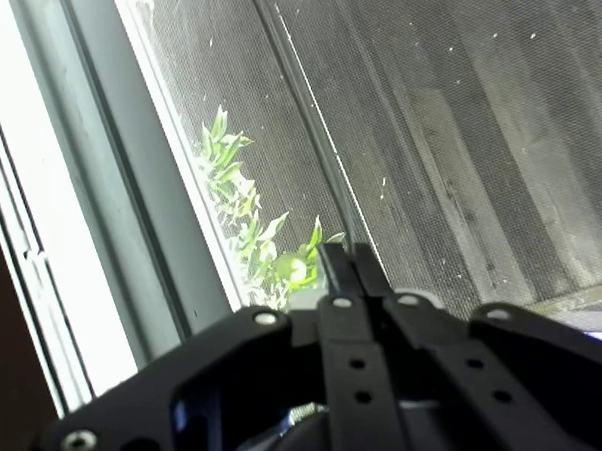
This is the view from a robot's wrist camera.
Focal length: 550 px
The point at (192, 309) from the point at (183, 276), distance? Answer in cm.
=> About 1.9 centimeters
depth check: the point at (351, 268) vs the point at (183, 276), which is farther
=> The point at (183, 276)
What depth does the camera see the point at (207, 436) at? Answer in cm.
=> About 10.2 centimeters
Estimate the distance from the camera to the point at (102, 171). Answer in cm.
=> About 31.6 centimeters
